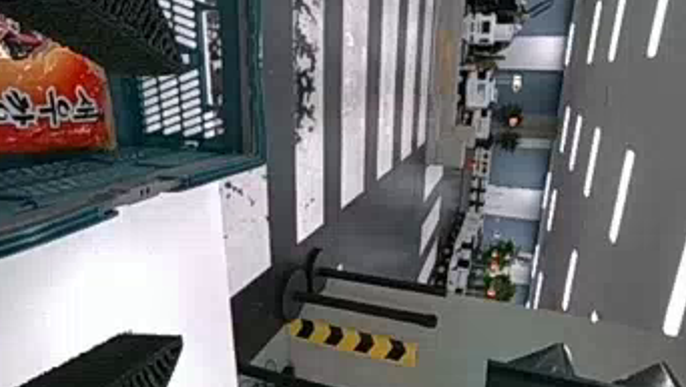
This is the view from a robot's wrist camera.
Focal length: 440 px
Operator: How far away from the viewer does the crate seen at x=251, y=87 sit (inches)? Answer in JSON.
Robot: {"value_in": 16.2}
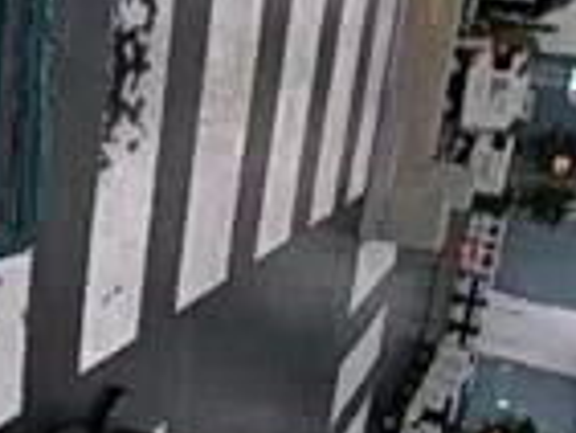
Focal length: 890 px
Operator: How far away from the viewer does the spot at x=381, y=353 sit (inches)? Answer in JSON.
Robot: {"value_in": 367.9}
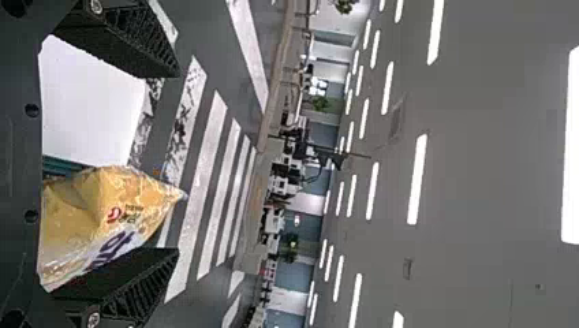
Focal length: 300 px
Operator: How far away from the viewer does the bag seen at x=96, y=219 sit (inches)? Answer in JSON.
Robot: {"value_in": 9.6}
